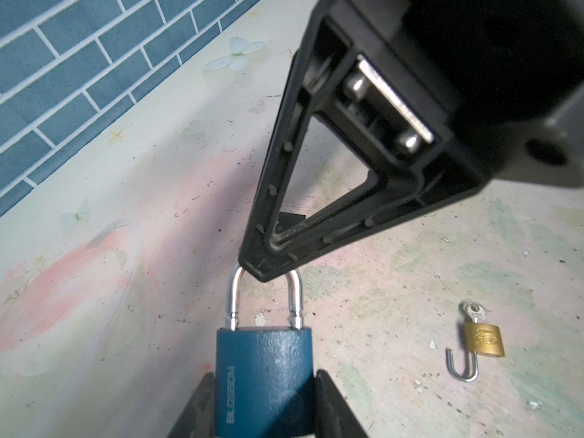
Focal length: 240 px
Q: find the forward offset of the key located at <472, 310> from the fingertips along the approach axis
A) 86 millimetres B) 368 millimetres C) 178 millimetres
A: A
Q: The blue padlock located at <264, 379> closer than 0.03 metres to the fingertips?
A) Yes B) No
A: A
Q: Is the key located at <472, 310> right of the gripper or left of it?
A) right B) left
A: A
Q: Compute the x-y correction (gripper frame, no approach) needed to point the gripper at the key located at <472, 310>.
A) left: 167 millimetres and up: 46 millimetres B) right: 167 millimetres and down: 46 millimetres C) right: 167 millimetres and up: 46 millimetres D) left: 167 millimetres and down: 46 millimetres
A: B
